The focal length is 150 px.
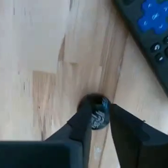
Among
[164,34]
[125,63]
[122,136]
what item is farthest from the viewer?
[125,63]

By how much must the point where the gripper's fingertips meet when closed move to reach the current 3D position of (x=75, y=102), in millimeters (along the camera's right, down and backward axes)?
(-22, -1, -44)

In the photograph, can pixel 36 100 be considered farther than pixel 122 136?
Yes

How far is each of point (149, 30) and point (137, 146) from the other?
10.3 centimetres

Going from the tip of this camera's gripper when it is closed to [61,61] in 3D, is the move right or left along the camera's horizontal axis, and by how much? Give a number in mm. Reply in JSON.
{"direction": "left", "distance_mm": 35}

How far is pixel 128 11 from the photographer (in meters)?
0.124

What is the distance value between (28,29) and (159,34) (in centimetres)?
11.5

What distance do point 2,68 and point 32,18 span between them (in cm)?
5.3

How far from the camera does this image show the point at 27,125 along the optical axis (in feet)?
0.504

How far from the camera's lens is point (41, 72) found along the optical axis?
145mm

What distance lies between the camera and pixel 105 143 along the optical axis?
164mm

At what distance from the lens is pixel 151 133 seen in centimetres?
6.3

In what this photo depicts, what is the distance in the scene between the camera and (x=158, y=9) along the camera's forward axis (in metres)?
0.122

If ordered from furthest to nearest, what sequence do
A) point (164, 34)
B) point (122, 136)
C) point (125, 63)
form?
point (125, 63) > point (164, 34) > point (122, 136)

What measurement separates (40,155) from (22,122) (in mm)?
130

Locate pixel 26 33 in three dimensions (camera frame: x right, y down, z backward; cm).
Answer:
(-5.2, -4.5, -13.8)

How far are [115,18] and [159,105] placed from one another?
10.2 cm

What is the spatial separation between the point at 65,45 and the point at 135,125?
10.0 centimetres

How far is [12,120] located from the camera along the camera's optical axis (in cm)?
15.2

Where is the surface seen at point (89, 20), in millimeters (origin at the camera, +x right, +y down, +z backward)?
(5, -59, -139)

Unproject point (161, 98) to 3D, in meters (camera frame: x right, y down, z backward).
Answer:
(0.083, 0.015, -0.158)

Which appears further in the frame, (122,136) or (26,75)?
(26,75)

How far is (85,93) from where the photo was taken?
0.152 m

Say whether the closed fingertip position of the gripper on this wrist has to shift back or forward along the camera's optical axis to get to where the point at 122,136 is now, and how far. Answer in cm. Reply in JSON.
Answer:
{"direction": "back", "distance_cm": 3.9}

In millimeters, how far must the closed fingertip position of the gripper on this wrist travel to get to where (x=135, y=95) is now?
63

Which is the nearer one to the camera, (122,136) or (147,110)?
(122,136)

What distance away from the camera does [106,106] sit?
13.0 centimetres
